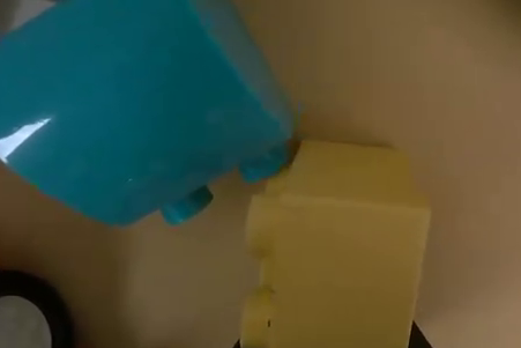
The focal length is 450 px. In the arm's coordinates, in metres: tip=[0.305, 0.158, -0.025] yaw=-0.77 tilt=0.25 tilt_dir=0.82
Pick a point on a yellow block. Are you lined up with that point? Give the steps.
Yellow block: pixel (344, 284)
Where the gripper would land: (328, 325)
Error right in the image ~ 0.003 m
Error up in the image ~ 0.025 m
Image right, in the arm's axes = (cos(yaw), sin(yaw)) = (cos(-0.77), sin(-0.77)) = (0.718, -0.696)
Image up, in the arm's axes = (-sin(yaw), cos(yaw)) = (0.696, 0.718)
Move = error right * image right + error up * image up = 0.003 * (0.718, -0.696) + 0.025 * (0.696, 0.718) = (0.020, 0.016) m
Goal = tip + move = (0.305, 0.158) + (0.020, 0.016) = (0.325, 0.174) m
Length of the move = sqrt(0.020**2 + 0.016**2) = 0.026 m
Lined up (within 0.02 m)? 0.026 >= 0.02, so no
